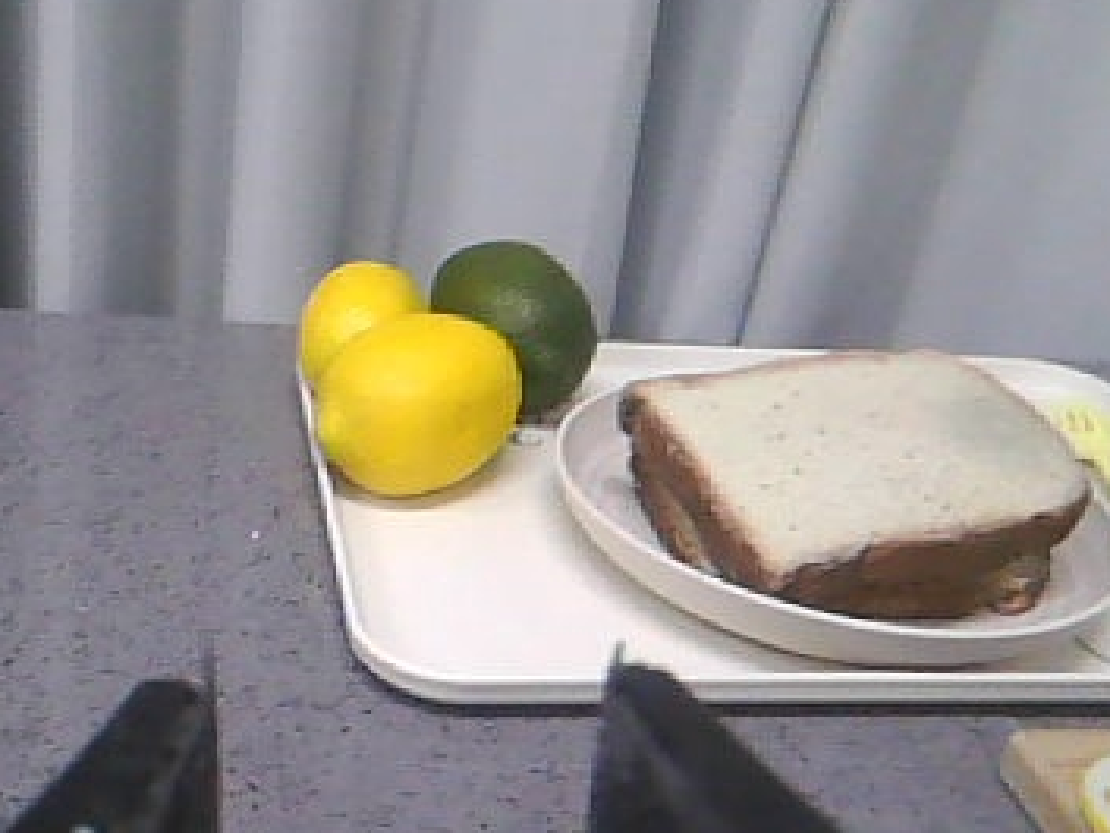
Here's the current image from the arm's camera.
Question: Edge to edge, how wide is the thick pale bread slice?
Answer: 0.148 m

Question: What is the distance between the camera and the thick pale bread slice?
Answer: 0.508 m

